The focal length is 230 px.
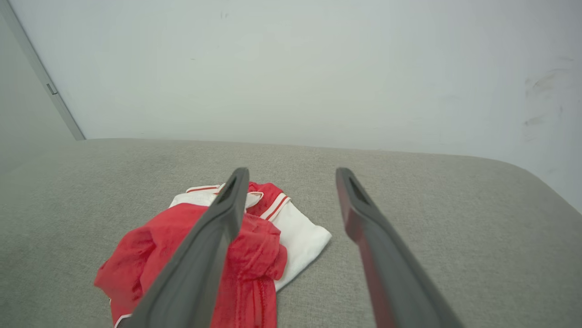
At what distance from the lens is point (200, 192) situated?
0.314 meters

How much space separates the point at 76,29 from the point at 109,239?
2.229ft

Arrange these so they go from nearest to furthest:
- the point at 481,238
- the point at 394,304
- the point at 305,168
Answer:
the point at 394,304
the point at 481,238
the point at 305,168

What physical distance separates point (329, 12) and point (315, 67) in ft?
0.375

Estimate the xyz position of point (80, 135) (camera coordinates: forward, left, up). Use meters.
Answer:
(0.803, 0.793, 0.106)

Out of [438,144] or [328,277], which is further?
[438,144]

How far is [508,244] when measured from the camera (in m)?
0.254

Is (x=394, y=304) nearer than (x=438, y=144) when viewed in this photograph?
Yes

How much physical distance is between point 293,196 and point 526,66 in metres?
0.587

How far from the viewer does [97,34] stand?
1.919 ft

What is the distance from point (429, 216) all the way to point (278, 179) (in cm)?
22.1

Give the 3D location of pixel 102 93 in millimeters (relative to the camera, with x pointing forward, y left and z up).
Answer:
(692, 607, 227)

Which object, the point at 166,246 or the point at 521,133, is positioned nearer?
the point at 166,246

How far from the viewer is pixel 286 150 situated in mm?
462

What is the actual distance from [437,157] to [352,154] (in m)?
0.163

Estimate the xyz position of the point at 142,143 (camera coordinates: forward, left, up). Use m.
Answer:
(0.537, 0.364, 0.051)

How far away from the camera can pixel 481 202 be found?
0.313 metres

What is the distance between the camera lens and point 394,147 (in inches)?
24.04

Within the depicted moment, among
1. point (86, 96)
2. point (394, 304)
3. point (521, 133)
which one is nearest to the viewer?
point (394, 304)

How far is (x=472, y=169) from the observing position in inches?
15.38

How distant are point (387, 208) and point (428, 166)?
157mm

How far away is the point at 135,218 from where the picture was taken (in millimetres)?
306

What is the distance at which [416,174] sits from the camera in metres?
0.372
